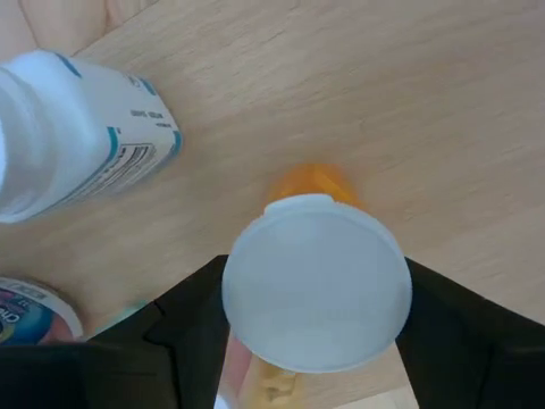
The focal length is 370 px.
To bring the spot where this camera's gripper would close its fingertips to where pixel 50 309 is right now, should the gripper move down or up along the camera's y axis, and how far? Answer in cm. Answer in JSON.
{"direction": "down", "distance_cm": 2.8}

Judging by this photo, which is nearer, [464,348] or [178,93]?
[464,348]

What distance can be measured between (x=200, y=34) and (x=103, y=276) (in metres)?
0.12

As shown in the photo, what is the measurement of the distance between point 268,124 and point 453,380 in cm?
11.2

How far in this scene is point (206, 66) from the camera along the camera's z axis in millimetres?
152

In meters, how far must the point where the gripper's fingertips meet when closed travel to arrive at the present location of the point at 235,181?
0.06

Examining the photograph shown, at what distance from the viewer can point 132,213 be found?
16.8 cm

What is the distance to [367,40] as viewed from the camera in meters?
0.14

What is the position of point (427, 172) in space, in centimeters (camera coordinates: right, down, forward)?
(6.2, -1.3, 14.6)

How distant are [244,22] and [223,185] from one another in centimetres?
6.7

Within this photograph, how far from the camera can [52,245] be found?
178 mm

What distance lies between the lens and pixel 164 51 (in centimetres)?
15.3

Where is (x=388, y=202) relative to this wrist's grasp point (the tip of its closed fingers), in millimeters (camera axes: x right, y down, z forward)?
(38, -21, 41)

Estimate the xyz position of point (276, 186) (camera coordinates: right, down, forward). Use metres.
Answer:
(0.002, -0.007, 0.156)

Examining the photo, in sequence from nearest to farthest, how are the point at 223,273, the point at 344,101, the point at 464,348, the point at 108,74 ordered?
the point at 464,348, the point at 223,273, the point at 108,74, the point at 344,101

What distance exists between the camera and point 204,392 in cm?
8.0

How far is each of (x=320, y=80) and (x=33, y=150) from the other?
104mm

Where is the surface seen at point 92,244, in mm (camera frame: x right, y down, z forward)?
(-86, 19, 174)

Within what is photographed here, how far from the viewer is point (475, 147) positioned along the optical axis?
142 millimetres

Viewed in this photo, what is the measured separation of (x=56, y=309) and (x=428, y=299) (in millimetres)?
165

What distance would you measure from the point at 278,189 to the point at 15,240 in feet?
0.44

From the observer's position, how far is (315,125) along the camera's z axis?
0.15m

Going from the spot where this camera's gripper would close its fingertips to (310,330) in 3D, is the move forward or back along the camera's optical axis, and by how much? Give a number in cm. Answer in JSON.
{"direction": "back", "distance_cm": 2.5}

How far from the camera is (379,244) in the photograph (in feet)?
0.27

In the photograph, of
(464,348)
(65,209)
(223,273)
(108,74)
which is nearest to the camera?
(464,348)

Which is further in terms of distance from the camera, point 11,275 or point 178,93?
point 11,275

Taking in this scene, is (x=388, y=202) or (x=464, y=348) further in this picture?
(x=388, y=202)
